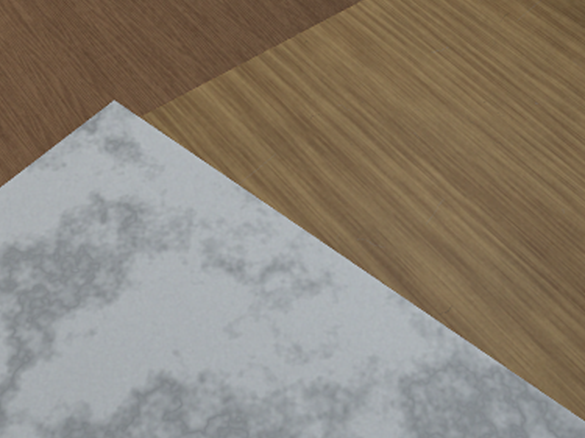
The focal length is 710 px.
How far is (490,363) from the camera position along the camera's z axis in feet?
1.391

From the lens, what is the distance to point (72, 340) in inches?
16.80

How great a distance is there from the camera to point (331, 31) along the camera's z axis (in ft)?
1.897

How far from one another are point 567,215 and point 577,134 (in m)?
0.077

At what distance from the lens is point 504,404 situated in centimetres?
41.0

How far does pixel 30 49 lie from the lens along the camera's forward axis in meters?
1.437

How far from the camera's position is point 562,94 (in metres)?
0.547

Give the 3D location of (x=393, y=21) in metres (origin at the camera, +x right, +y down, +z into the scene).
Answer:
(0.085, -0.166, 0.587)

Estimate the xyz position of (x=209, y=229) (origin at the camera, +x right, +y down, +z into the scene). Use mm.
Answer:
(-55, 7, 471)

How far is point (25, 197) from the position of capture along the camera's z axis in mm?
482

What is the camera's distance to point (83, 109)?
135.2 centimetres

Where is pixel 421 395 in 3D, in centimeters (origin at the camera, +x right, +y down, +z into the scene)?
(7.6, 10.3, 41.3)

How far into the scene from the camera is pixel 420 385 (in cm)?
41.6
